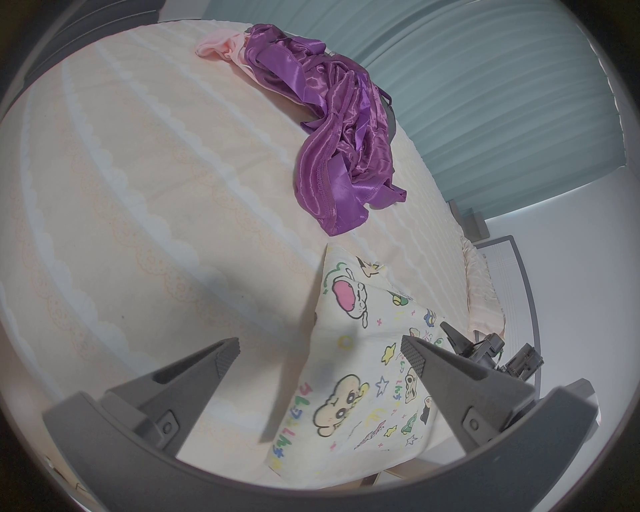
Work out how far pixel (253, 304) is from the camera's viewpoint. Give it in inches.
5 in.
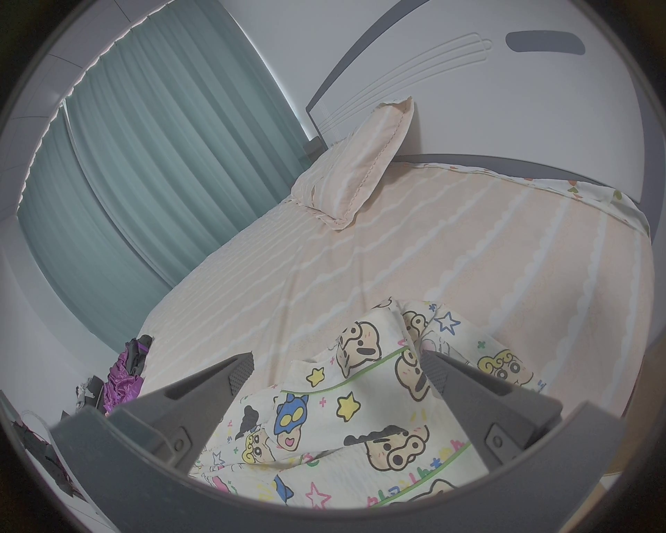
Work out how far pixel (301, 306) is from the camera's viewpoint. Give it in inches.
11 in.
